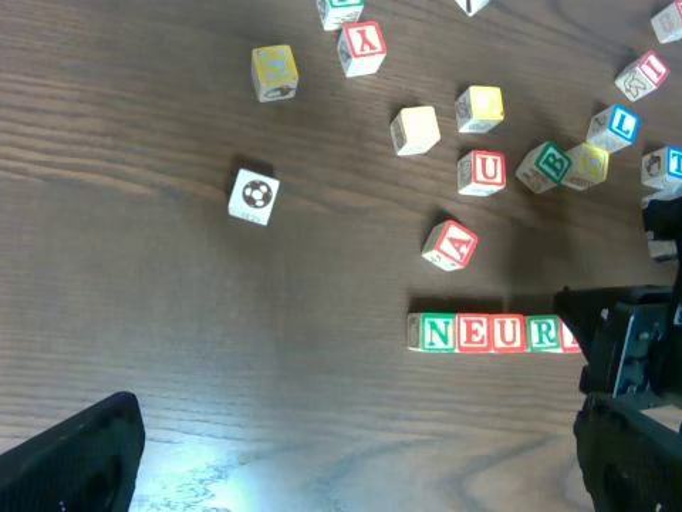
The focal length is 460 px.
Given that the yellow-faced cube at x=274, y=71 won't move, must the red-faced cube at x=480, y=168 go left or right to reach it?
left
Can you tell me whether the gripper should move up or down in the image to get closer to the yellow-faced cube at x=274, y=71?
up
Where is the yellow-faced cube at x=274, y=71 vertically in the frame compared to the red-faced cube at x=480, y=168, up or down?
up
